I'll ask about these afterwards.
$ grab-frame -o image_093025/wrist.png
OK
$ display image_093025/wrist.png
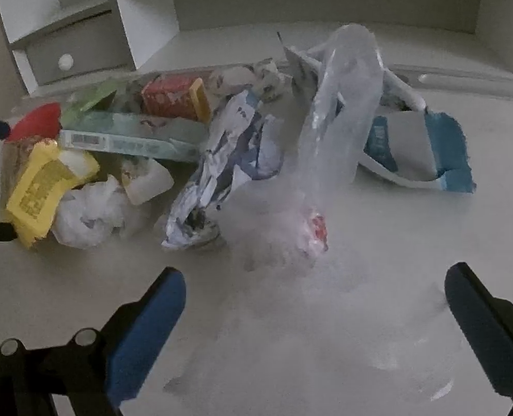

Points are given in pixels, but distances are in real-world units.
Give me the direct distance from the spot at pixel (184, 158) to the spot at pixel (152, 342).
around 5.6 in
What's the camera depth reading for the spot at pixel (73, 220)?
around 6.9 in
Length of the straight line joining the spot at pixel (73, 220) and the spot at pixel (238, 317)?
around 4.6 in
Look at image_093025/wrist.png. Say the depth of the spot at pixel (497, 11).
around 11.4 in
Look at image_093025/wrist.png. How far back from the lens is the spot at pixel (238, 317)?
around 6.2 in
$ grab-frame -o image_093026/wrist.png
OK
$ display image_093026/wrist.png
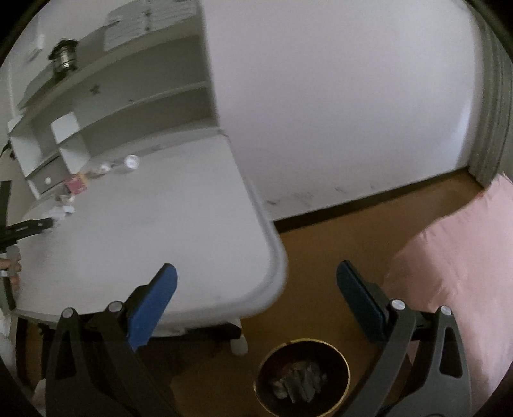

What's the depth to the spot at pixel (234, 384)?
around 22.5 in
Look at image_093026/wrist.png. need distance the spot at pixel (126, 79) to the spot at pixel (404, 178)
around 63.2 in
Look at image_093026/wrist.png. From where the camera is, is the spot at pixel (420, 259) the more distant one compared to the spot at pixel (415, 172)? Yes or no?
no
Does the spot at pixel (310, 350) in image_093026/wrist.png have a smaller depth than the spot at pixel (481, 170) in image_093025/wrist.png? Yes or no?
no
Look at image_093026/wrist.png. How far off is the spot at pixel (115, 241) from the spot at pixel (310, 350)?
around 24.3 in
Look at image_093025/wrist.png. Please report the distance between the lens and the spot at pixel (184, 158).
around 8.2 in
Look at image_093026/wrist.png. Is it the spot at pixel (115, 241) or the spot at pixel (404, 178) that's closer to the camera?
the spot at pixel (115, 241)
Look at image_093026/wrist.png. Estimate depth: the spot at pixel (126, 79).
around 16.0 in
